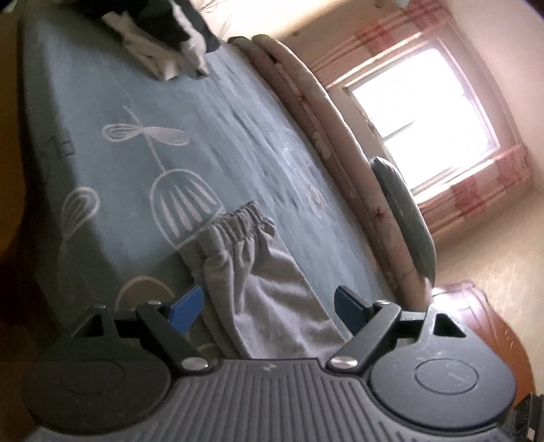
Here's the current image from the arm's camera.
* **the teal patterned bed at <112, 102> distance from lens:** 21 centimeters
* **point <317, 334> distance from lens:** 32 centimeters
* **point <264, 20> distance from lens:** 143 centimeters
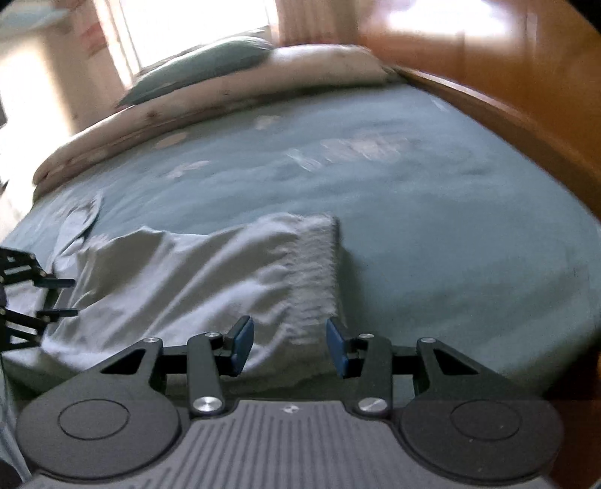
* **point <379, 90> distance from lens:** 75 centimeters
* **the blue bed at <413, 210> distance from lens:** 29 centimeters
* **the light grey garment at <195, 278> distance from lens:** 28 centimeters
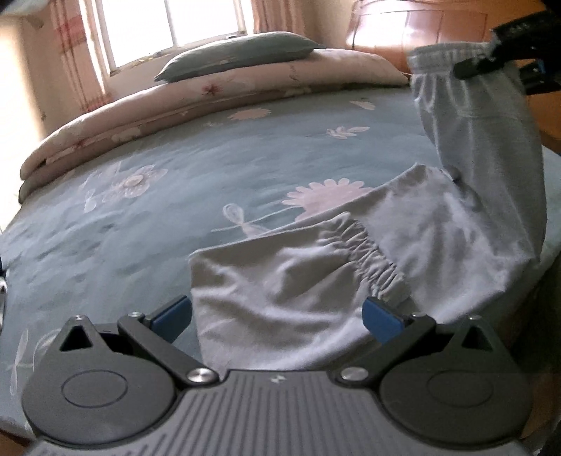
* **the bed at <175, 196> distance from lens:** 46 centimeters
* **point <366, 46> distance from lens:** 126 centimeters
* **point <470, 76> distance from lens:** 16 centimeters
